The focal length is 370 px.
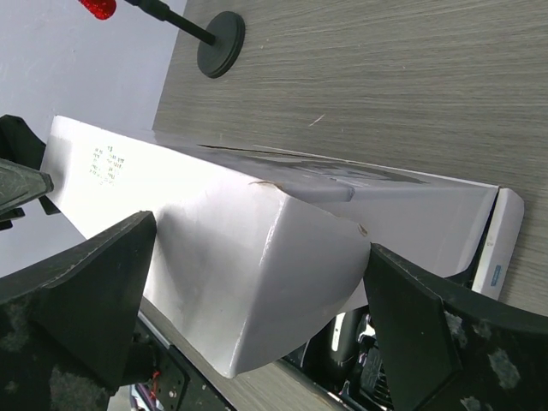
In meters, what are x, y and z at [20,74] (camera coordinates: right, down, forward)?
(-0.446, -0.229, 0.630)

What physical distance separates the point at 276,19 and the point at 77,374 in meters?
0.543

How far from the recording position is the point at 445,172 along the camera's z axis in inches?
13.14

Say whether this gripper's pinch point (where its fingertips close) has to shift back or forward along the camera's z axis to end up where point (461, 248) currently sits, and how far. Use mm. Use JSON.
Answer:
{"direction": "forward", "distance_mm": 92}

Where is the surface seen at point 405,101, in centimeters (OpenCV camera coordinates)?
(13.1, -10.4, 37.2)

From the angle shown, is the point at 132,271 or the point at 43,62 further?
the point at 43,62

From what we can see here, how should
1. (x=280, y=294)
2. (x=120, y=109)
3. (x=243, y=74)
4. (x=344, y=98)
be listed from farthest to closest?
(x=120, y=109), (x=243, y=74), (x=344, y=98), (x=280, y=294)

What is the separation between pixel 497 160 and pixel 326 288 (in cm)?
25.2

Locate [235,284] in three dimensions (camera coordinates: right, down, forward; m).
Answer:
(-0.012, 0.024, 0.113)

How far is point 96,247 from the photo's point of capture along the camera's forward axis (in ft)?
0.343

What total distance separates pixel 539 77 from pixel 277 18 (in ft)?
1.161

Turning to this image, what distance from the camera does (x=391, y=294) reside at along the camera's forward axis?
0.387 feet

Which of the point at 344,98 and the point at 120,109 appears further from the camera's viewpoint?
the point at 120,109

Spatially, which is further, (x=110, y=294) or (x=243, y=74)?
(x=243, y=74)

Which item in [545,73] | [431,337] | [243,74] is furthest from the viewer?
[243,74]

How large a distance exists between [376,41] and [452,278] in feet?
0.902

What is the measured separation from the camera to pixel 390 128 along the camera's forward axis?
37.9 centimetres

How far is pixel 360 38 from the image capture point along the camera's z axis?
0.424 m

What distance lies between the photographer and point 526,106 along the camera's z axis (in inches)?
11.79

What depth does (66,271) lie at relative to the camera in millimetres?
86

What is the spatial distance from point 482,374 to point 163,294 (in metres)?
0.107

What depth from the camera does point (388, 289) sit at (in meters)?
0.120

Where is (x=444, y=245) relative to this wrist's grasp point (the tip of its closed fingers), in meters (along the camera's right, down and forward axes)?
(0.107, 0.006, 0.069)

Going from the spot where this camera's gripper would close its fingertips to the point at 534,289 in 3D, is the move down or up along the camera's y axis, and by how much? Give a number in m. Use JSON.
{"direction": "down", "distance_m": 0.045}

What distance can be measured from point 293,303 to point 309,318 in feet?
0.045

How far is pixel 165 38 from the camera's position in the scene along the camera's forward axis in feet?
2.570

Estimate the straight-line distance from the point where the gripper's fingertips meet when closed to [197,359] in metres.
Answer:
0.449
